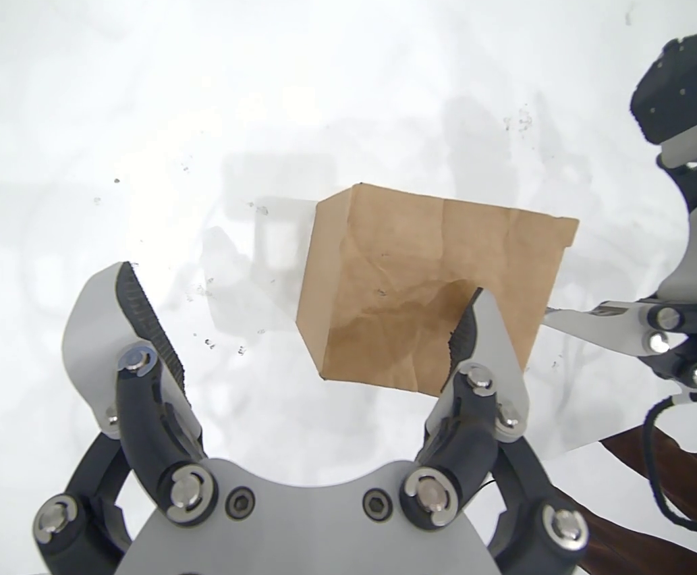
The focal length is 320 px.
Point (4, 117) lies at roughly 6 inches from the camera.
Along the camera's viewing axis, point (144, 517) is 8 inches out.
Taking depth into account, point (144, 517) and point (235, 287) are 7 inches apart.
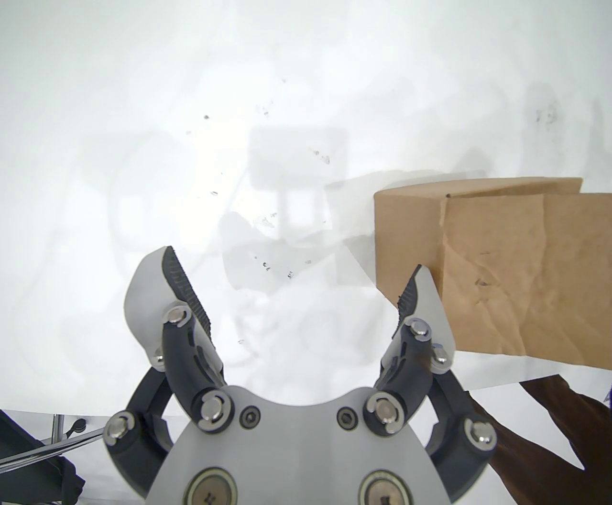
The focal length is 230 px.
Point (230, 53) lies at roughly 5 inches from the camera.
Along the camera's viewing axis, point (324, 104) is 6 inches out.
Taking depth into account, point (307, 175) and point (230, 53) are 4 inches apart.
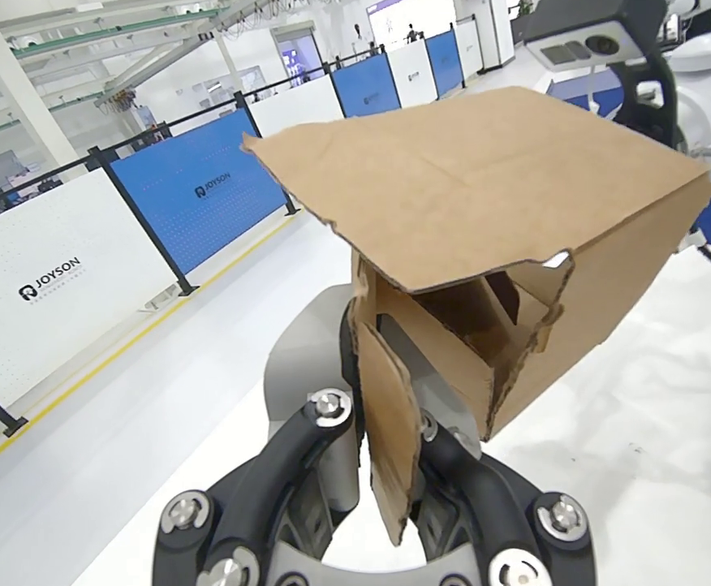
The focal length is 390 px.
Point (70, 559) lies at roughly 49 inches from the camera.
Along the camera's viewing axis, point (54, 53) is 191 inches out.
Taking depth into account, point (674, 62) and point (67, 314) are 115 inches apart.
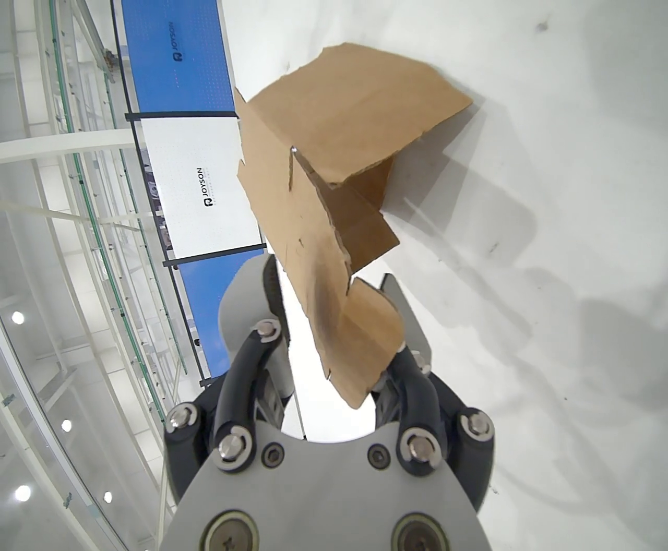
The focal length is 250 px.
Point (446, 93) lies at roughly 4 inches from the camera.
Along the camera's viewing axis, point (141, 400) is 172 inches out.
Taking depth into account, point (51, 240) and point (369, 424) are 196 inches apart.
